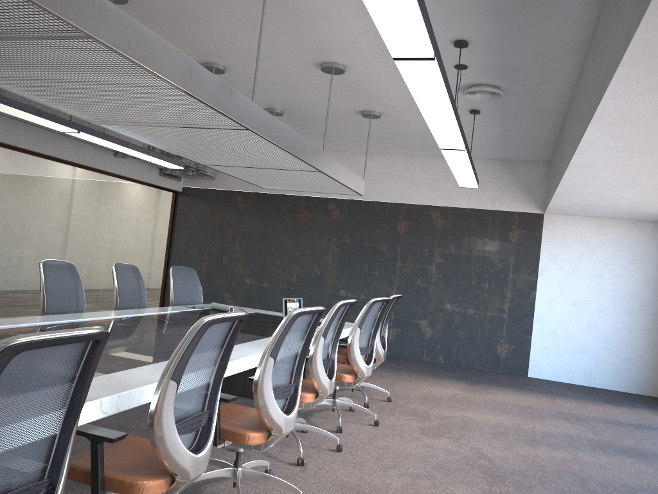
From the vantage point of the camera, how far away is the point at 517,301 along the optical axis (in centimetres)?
892

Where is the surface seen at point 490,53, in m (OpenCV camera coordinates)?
(1.39, -1.66, 4.89)

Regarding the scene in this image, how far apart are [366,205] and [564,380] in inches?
164

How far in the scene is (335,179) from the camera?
6.02 meters

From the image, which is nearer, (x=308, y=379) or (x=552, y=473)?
(x=552, y=473)

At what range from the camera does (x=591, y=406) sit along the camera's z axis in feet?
23.1

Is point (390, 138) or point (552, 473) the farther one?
point (390, 138)

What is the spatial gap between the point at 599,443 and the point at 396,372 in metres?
3.03

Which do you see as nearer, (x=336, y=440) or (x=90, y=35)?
(x=90, y=35)

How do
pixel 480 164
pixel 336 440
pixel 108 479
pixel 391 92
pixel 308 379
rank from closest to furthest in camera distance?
1. pixel 108 479
2. pixel 336 440
3. pixel 391 92
4. pixel 308 379
5. pixel 480 164

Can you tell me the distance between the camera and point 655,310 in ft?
27.4

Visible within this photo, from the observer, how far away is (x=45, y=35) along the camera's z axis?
2.59 m

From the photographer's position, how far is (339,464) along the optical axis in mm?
4052

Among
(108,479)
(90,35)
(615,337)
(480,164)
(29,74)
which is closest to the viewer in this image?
(108,479)

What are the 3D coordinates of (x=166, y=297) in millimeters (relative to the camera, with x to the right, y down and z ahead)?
(-3085, 959, 10834)

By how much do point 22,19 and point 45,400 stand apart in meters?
1.72

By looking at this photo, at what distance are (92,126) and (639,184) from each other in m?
6.31

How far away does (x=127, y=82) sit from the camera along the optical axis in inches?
129

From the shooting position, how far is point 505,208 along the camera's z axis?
9064 millimetres

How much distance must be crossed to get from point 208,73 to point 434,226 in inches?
254

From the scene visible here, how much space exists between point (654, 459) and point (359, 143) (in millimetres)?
5886

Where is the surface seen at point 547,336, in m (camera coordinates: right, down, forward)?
(3.35, 1.38, 8.76)

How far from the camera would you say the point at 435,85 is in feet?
10.3
